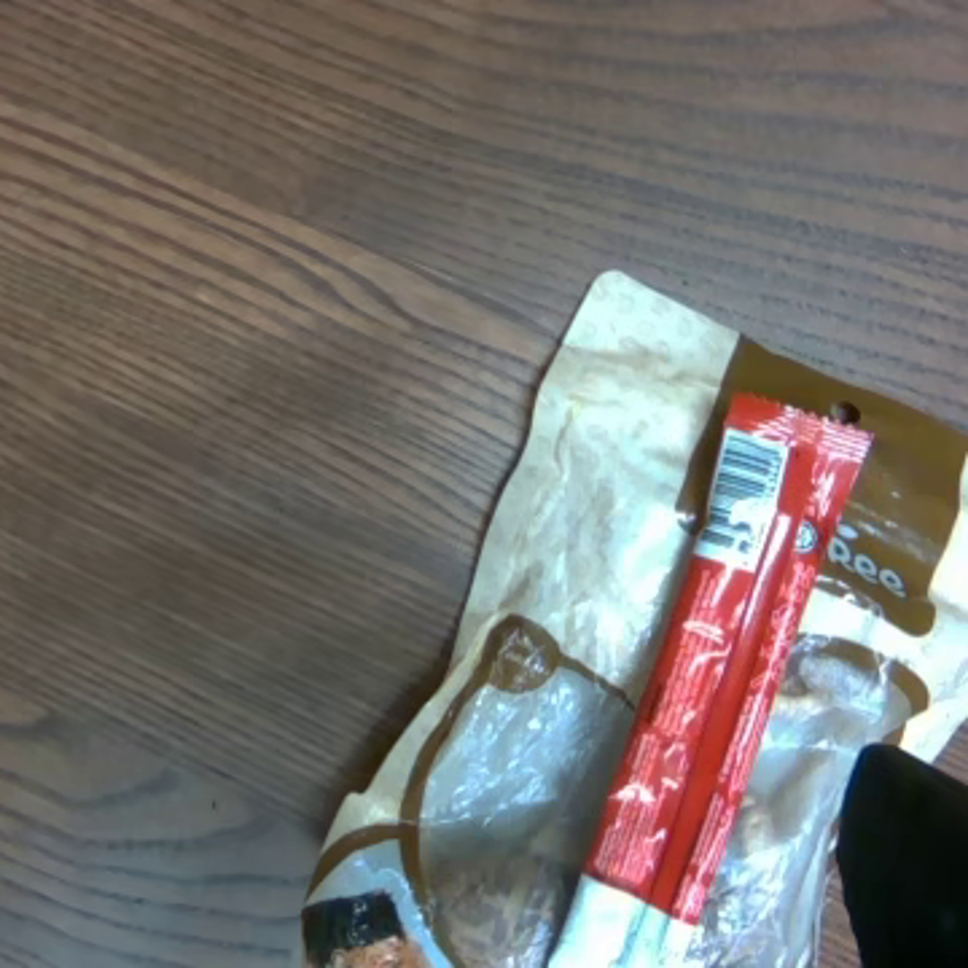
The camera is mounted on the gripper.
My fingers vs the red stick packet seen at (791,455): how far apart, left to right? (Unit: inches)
right: 4.1 inches
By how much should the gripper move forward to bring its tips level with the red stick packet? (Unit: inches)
4.9 inches
